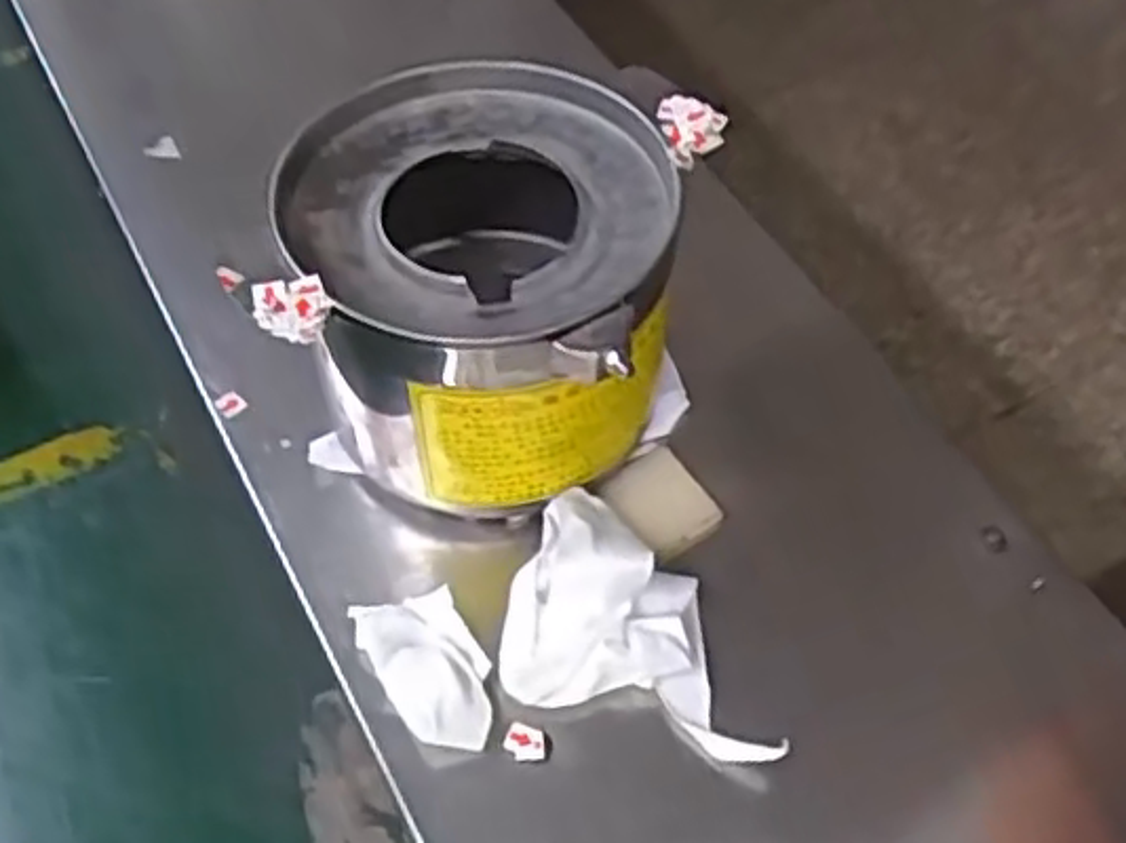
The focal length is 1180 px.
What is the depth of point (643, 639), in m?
0.413
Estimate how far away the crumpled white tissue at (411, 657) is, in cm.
42.1
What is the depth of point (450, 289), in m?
0.400
